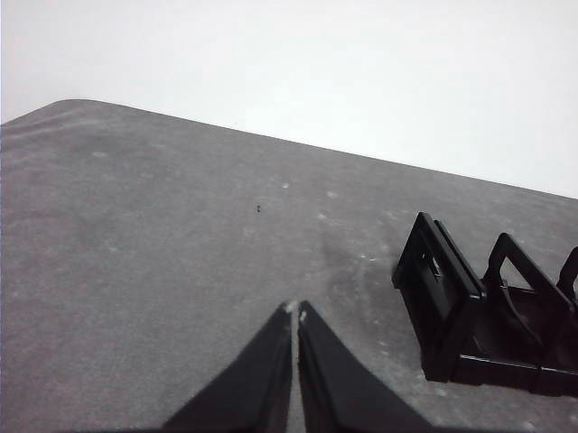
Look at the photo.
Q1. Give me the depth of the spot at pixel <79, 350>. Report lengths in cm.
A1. That's 26.2 centimetres.

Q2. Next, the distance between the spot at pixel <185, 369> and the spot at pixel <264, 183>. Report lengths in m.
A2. The distance is about 0.316 metres.

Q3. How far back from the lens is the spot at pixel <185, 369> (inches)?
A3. 10.5 inches.

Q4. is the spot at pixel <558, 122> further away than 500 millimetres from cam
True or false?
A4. True.

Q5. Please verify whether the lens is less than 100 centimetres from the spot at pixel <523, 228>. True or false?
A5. True.

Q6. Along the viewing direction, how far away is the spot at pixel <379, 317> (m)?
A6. Its depth is about 0.351 metres.

